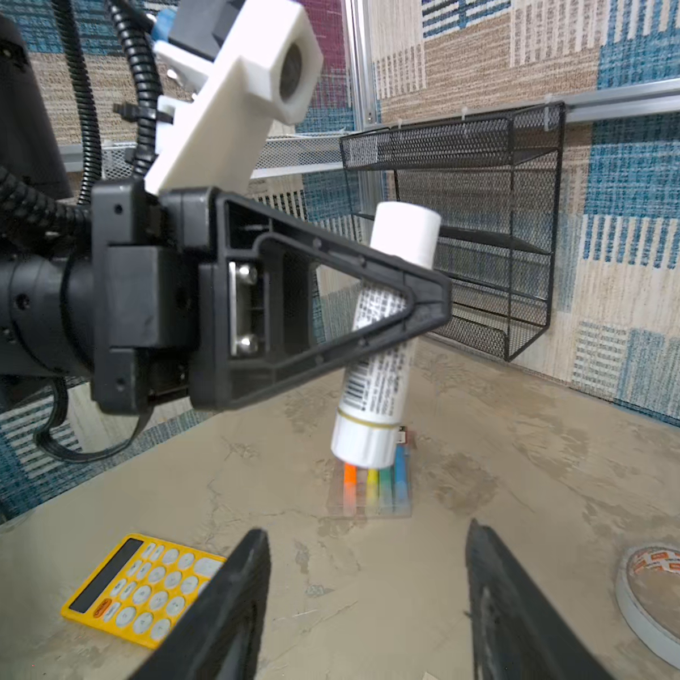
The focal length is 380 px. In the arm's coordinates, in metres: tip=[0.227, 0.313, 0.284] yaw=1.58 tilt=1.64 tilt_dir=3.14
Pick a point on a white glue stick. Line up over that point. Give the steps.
White glue stick: at (407, 225)
Where the gripper would land: below the image
Offset right in the image ≈ 0.021 m
Offset up in the image ≈ 0.070 m
Image right, in the arm's axes = (cos(yaw), sin(yaw)) = (cos(1.58), sin(1.58)) = (-0.009, 1.000)
Image up, in the arm's axes = (-sin(yaw), cos(yaw)) = (-1.000, -0.009)
Move = offset right * image right + offset up * image up = 0.021 * (-0.009, 1.000) + 0.070 * (-1.000, -0.009) = (-0.070, 0.020) m
New position = tip + move = (0.227, 0.313) + (-0.070, 0.020) = (0.157, 0.333) m
Length of the move = sqrt((-0.070)^2 + 0.020^2) = 0.073 m
Lined up to begin with (within 0.02 m)? 0.073 >= 0.02, so no
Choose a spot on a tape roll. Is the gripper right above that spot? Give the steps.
Tape roll: at (653, 636)
Where the gripper would land: below the image
Offset right in the image ≈ 0.201 m
Offset up in the image ≈ 0.117 m
Image right, in the arm's axes = (cos(yaw), sin(yaw)) = (cos(1.58), sin(1.58)) = (-0.009, 1.000)
Image up, in the arm's axes = (-sin(yaw), cos(yaw)) = (-1.000, -0.009)
Move = offset right * image right + offset up * image up = 0.201 * (-0.009, 1.000) + 0.117 * (-1.000, -0.009) = (-0.119, 0.200) m
New position = tip + move = (0.227, 0.313) + (-0.119, 0.200) = (0.108, 0.513) m
Length of the move = sqrt((-0.119)^2 + 0.200^2) = 0.233 m
Lined up (within 0.02 m)? 0.233 >= 0.02, so no
